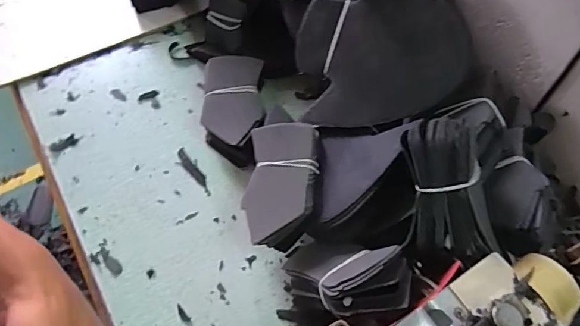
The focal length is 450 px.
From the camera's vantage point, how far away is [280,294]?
1.695 feet

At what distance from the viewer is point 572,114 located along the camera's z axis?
514 mm

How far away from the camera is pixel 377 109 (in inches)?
20.41

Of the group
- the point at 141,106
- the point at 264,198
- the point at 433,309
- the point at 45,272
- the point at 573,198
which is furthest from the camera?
the point at 141,106

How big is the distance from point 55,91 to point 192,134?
201mm

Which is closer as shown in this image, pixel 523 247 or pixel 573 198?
pixel 523 247

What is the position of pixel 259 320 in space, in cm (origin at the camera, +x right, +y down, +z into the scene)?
(-3.3, 17.4, 50.1)

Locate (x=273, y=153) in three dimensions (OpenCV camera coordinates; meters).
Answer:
(-0.020, -0.011, 0.524)

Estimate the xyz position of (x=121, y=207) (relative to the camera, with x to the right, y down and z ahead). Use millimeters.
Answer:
(-206, 55, 556)

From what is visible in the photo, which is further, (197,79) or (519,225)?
(197,79)

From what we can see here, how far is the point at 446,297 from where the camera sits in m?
0.386

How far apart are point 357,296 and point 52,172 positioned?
0.408 m

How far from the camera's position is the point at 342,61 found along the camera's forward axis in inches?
21.11

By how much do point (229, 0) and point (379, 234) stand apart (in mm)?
373

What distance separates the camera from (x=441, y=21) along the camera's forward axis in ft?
1.609

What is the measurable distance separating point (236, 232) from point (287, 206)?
101mm

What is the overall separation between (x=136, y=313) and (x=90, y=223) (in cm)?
12.5

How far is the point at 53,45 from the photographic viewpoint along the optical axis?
67.3 cm

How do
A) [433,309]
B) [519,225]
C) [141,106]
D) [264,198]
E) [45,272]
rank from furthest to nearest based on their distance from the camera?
[141,106] → [264,198] → [519,225] → [433,309] → [45,272]

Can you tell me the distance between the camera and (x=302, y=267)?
487mm

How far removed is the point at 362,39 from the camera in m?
0.524

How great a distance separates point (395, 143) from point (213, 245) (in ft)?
0.794
